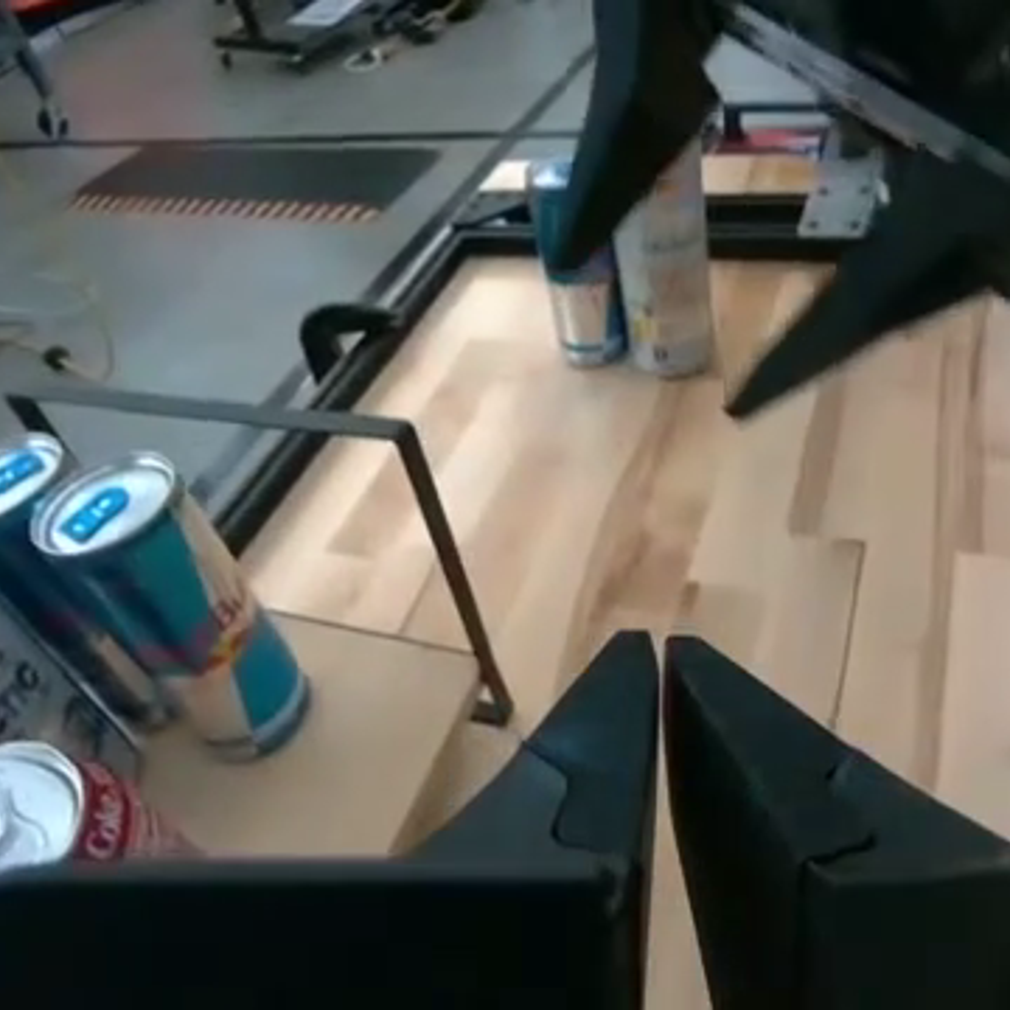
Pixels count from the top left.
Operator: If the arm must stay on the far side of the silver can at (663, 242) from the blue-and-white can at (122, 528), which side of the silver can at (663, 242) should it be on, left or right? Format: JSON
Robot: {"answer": "right"}
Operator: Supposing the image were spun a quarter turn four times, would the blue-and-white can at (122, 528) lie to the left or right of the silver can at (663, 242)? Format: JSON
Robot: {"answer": "left"}
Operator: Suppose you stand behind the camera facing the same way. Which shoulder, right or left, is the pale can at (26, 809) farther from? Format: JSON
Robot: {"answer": "right"}
